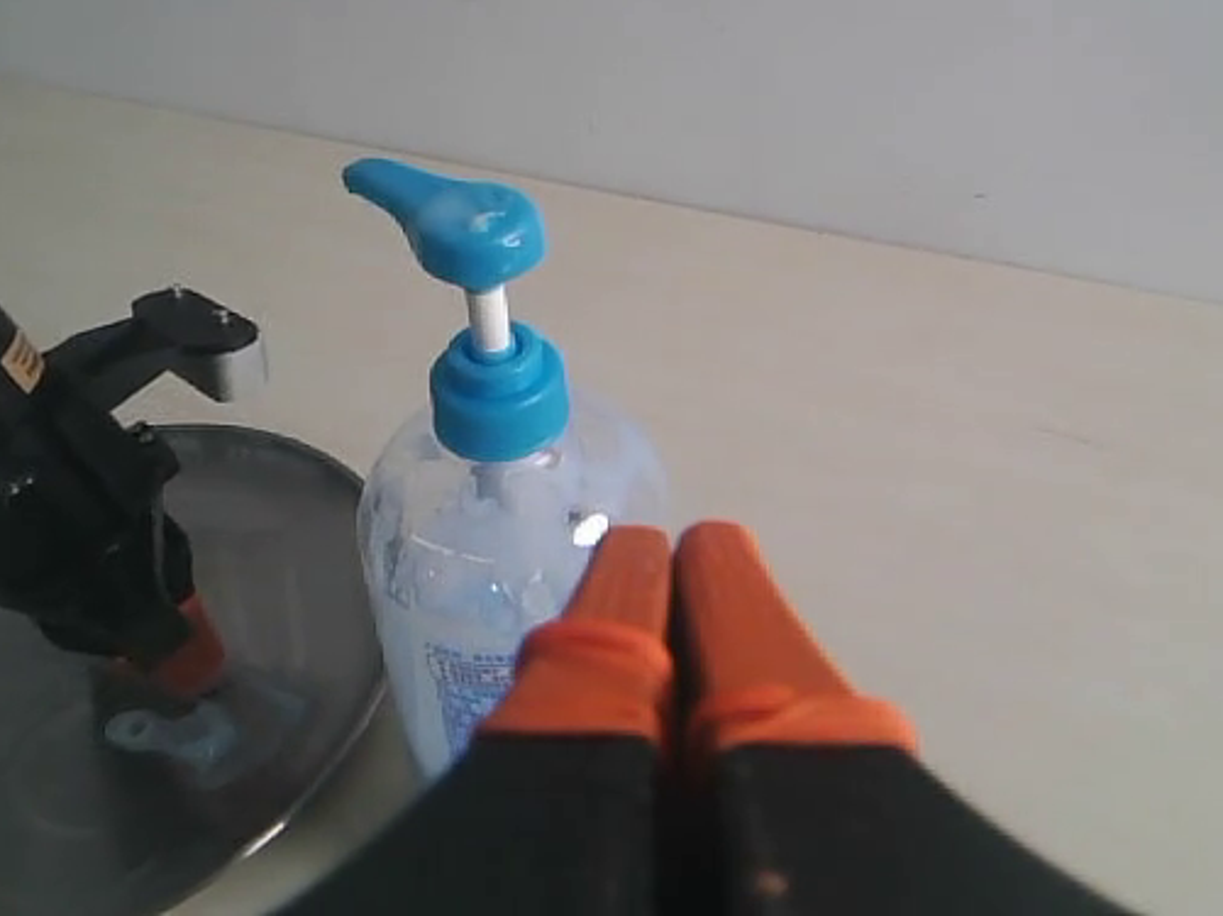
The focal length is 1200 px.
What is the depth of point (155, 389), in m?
0.64
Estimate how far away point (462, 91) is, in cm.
80.4
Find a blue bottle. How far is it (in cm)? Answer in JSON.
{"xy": [494, 526], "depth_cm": 30.7}
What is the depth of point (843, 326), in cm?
67.4
